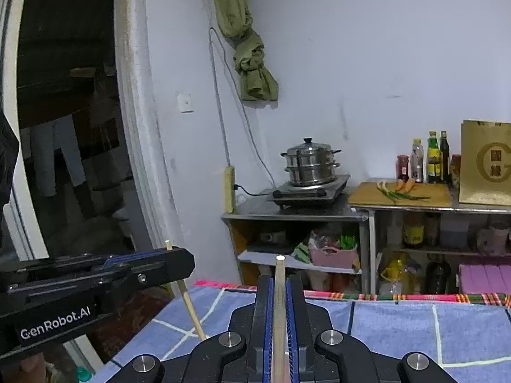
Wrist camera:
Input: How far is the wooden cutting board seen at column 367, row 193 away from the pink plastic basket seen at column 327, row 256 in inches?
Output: around 13.3 inches
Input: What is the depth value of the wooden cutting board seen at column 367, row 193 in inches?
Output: around 46.8 inches
